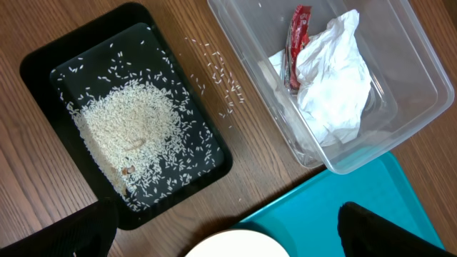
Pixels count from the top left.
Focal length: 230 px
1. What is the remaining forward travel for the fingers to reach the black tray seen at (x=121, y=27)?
It's 30 cm.
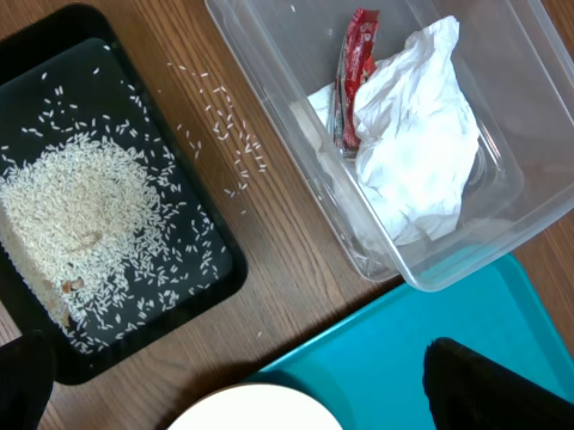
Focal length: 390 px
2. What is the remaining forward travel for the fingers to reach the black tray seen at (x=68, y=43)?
It's 30 cm.
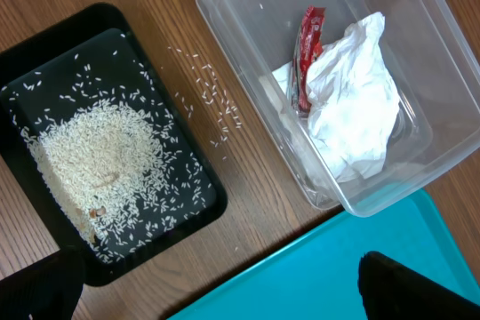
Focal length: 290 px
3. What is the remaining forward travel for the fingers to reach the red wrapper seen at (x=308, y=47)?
It's 30 cm.
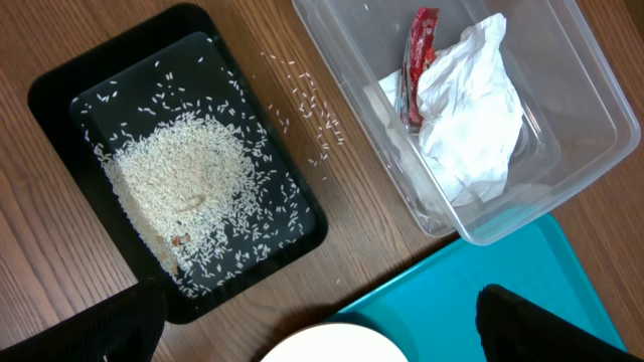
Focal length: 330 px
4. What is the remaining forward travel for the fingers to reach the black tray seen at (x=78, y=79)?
It's 27 cm.
